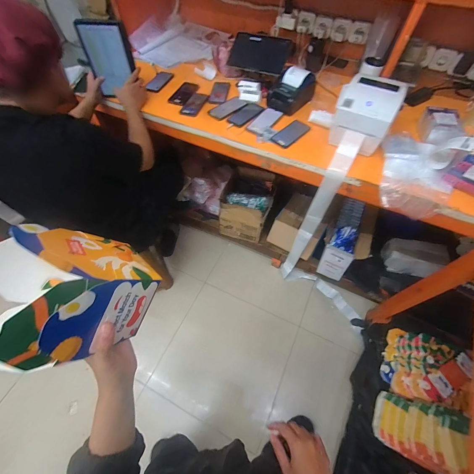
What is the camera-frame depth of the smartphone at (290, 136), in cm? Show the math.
Opposite edges: (276, 144), (305, 123)
Real span across the line of sight ~ 13.2 cm
Span in pixels = sqrt((305 - 276)**2 + (144 - 123)**2) = 36 px
Focal length ~ 250 px
Distance = focal length * real span / span in pixels = 250 * 13.2 / 36 = 91.7 cm
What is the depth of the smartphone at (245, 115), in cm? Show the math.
Opposite edges: (231, 124), (258, 105)
Real span across the line of sight ~ 13.3 cm
Span in pixels = sqrt((258 - 231)**2 + (124 - 105)**2) = 33 px
Distance = focal length * real span / span in pixels = 250 * 13.3 / 33 = 100.8 cm
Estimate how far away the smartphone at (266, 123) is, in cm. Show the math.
Opposite edges: (276, 110), (253, 134)
Real span across the line of sight ~ 12.6 cm
Span in pixels = sqrt((276 - 253)**2 + (134 - 110)**2) = 33 px
Distance = focal length * real span / span in pixels = 250 * 12.6 / 33 = 95.5 cm
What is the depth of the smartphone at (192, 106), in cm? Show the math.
Opposite edges: (201, 93), (186, 115)
Real span across the line of sight ~ 11.4 cm
Span in pixels = sqrt((201 - 186)**2 + (115 - 93)**2) = 27 px
Distance = focal length * real span / span in pixels = 250 * 11.4 / 27 = 105.6 cm
